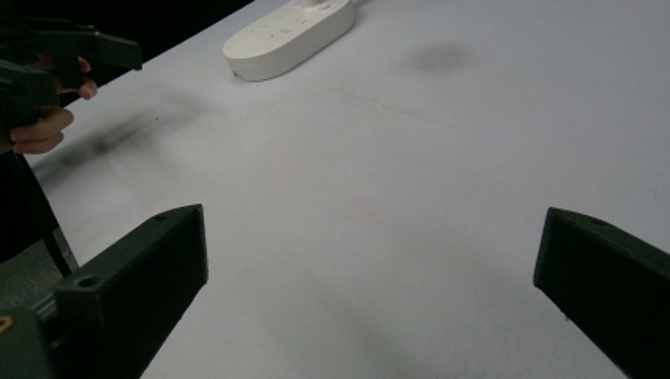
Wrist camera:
Which is nearer to the camera, would you say: the spot at (430, 321) or the spot at (492, 16)?
=> The spot at (430, 321).
Which is nearer to the camera, would you say: the spot at (198, 109) or the spot at (520, 332)?
=> The spot at (520, 332).
What's the camera depth reading for the spot at (493, 228)?
=> 19.5 cm.
Could you estimate how far the spot at (410, 261) is from the camera?
=> 19.6 cm.
distance the spot at (520, 332) and the spot at (410, 261)
=> 6.3 cm.
What's the depth of the spot at (631, 182) in this frame?
=> 19.1 cm.
